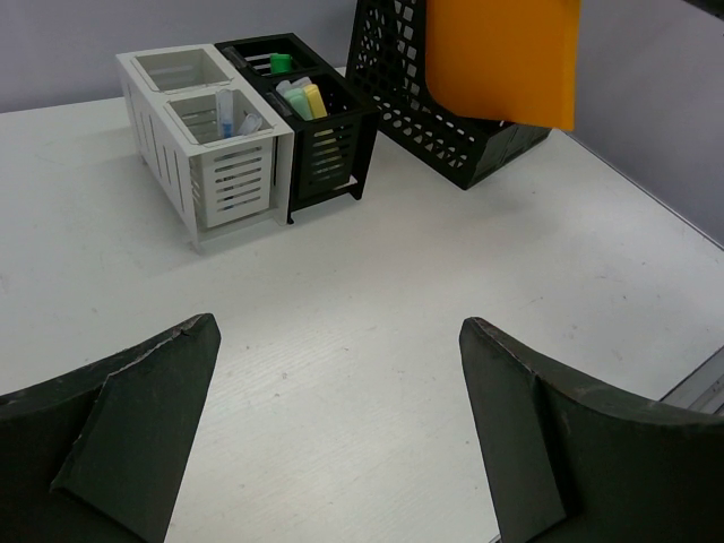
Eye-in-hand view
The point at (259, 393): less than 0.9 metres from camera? yep
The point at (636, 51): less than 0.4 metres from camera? nope
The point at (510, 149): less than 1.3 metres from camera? yep
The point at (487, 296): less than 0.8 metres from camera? yep
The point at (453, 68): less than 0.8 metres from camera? yep
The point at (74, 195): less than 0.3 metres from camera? nope
